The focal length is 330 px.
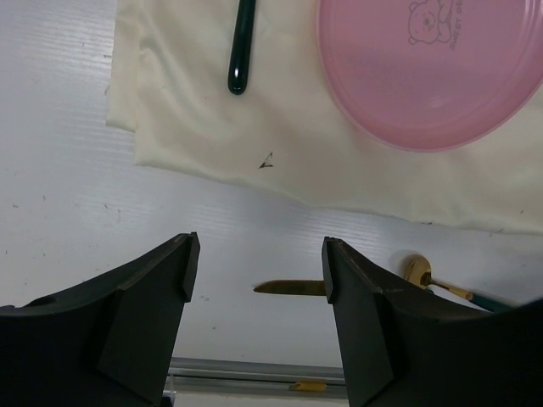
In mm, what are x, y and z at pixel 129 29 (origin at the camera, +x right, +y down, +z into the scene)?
(-106, -132, 245)

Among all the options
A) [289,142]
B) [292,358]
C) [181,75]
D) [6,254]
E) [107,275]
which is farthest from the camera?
[292,358]

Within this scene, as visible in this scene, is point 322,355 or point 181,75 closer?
point 181,75

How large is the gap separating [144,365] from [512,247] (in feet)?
1.288

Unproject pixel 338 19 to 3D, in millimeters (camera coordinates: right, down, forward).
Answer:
(51, -144, 254)

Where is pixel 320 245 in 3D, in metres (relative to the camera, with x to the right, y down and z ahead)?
(0.048, 0.039, 0.332)

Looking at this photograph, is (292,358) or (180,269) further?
(292,358)

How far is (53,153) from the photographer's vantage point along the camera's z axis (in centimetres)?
27.4

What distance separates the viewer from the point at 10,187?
0.281 metres

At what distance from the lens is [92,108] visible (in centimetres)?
26.5

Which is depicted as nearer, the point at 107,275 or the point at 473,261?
the point at 107,275

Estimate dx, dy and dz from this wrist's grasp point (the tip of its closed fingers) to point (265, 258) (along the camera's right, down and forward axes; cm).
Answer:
(0.1, 3.5, 18.2)

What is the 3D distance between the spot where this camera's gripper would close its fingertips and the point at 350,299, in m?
0.056

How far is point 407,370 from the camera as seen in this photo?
6.4 cm

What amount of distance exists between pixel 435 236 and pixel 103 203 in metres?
0.324

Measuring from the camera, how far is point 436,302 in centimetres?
7.7

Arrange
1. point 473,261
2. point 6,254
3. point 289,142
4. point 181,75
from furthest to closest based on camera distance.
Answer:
1. point 473,261
2. point 6,254
3. point 289,142
4. point 181,75

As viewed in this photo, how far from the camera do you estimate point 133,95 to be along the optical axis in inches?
10.30

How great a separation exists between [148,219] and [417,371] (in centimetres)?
28.1

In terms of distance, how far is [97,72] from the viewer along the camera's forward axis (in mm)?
255

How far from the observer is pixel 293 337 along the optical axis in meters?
0.373

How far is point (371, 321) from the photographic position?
83 millimetres

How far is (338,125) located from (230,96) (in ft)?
0.303

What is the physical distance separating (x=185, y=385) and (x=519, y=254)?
40.4cm

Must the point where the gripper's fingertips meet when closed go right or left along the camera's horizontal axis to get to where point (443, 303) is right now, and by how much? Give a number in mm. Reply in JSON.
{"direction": "right", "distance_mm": 45}

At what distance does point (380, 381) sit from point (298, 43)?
0.811 ft

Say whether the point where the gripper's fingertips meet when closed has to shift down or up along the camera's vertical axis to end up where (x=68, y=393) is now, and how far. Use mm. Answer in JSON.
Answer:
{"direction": "down", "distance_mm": 21}
